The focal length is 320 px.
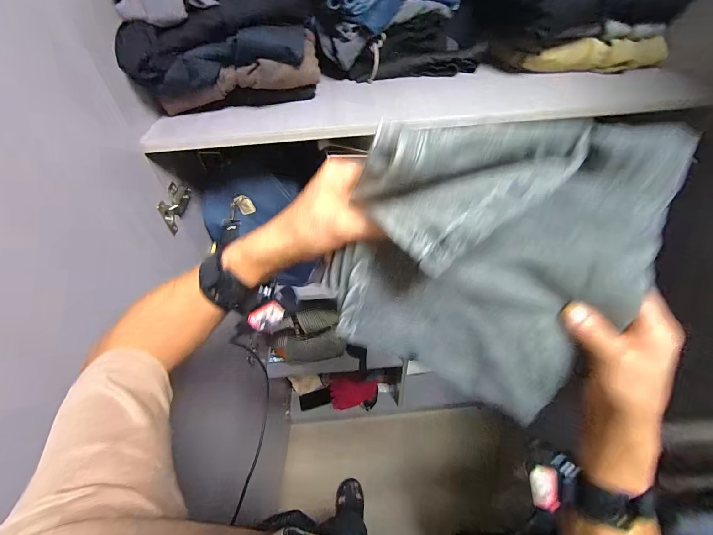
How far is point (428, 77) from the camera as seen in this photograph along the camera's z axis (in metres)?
0.66

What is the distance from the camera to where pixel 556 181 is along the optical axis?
22.6cm

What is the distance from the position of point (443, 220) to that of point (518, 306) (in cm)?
14.1

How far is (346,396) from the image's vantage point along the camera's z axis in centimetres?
141.3

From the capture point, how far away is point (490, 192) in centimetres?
23.8

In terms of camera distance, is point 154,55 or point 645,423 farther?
point 154,55

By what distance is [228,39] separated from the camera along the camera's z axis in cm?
47.8

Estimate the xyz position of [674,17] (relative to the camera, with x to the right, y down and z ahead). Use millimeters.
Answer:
(598, -470, 600)

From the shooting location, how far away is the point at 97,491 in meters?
0.20

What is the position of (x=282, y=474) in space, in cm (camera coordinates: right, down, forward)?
(-28.5, 80.1, 123.4)

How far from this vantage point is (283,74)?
0.52 meters

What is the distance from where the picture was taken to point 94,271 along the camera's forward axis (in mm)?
603

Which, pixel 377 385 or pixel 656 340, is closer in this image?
pixel 656 340

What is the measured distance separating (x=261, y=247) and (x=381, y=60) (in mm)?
542

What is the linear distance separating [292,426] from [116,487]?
1225 millimetres

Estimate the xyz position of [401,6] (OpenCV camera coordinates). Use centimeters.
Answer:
(8.1, -46.8, 57.3)

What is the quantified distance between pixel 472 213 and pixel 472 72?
23.18 inches

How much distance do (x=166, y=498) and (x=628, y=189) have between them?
41.7 cm

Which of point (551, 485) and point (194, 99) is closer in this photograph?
point (551, 485)

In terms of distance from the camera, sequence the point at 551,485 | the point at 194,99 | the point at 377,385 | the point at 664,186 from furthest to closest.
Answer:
the point at 377,385 > the point at 194,99 > the point at 551,485 > the point at 664,186

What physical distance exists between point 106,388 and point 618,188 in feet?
1.44

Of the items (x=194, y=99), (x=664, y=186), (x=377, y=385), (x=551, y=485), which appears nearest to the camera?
(x=664, y=186)

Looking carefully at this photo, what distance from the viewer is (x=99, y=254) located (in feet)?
1.99
